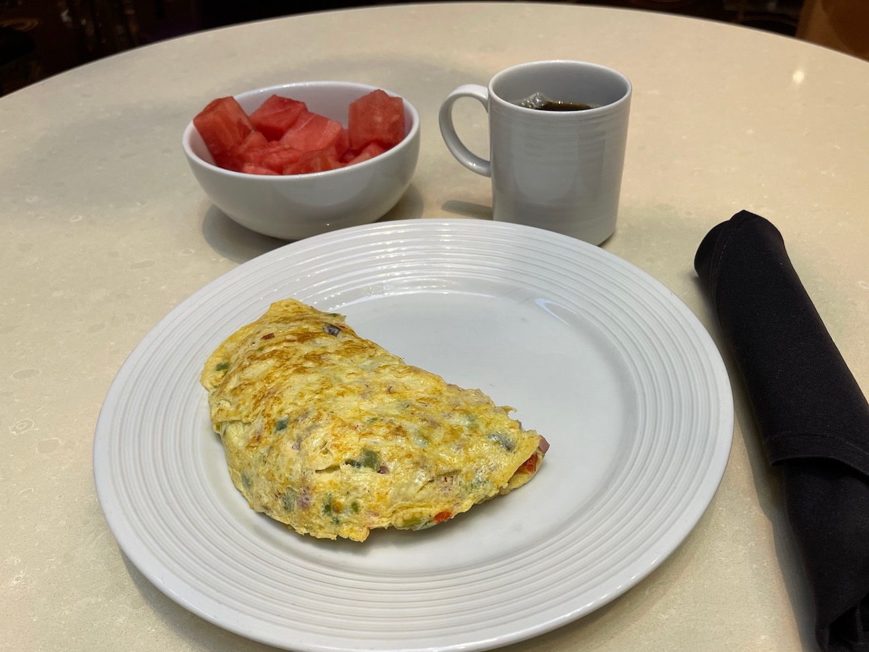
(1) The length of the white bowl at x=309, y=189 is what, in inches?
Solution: Around 4.8in, longest side.
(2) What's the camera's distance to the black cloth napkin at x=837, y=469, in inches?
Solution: 16.9in, roughly.
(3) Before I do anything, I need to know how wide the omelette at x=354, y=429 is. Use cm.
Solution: 8.4cm or so.
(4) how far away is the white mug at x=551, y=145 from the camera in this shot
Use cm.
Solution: The depth is 55.6cm.
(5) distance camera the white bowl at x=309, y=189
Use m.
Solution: About 0.570m.
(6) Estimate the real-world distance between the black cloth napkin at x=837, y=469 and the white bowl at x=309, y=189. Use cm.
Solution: Approximately 31.2cm.
